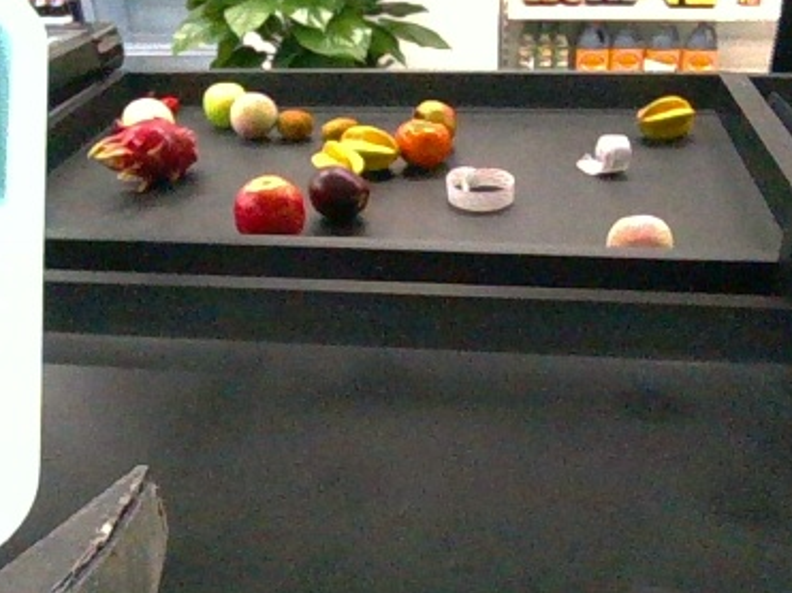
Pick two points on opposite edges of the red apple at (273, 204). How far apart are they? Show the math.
Real span ~ 8.8 cm
Edge pixels: (235, 204), (304, 204)
Span in pixels = 304 - 235 = 69 px
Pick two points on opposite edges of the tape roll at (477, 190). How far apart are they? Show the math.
Real span ~ 9.4 cm
Edge pixels: (447, 189), (513, 189)
Span in pixels = 513 - 447 = 66 px
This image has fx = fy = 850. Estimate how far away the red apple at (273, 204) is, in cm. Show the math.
Depth = focal length * real span / span in pixels = 850 * 8.8 / 69 = 108.4 cm
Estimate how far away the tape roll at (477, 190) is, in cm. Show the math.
Depth = focal length * real span / span in pixels = 850 * 9.4 / 66 = 121.1 cm
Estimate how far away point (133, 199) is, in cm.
124.8
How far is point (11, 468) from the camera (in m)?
0.381
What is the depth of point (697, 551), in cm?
66.7
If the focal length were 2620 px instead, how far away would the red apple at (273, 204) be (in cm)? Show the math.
Depth = focal length * real span / span in pixels = 2620 * 8.8 / 69 = 334.1 cm
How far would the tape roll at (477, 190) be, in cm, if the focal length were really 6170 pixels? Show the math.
Depth = focal length * real span / span in pixels = 6170 * 9.4 / 66 = 878.8 cm
